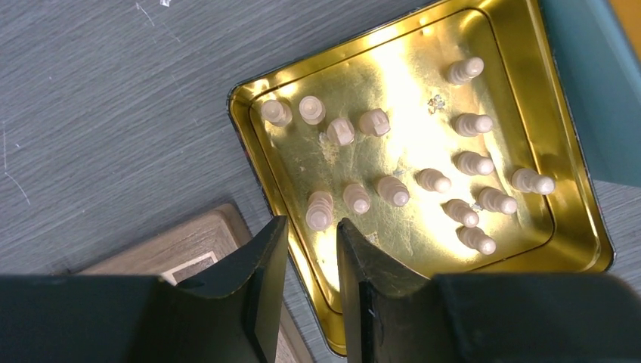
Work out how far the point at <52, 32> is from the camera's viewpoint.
0.227 m
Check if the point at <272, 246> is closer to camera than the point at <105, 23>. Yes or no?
yes
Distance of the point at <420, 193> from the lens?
0.228 m
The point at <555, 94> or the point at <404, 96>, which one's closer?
the point at <555, 94>
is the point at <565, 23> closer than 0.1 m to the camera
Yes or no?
no
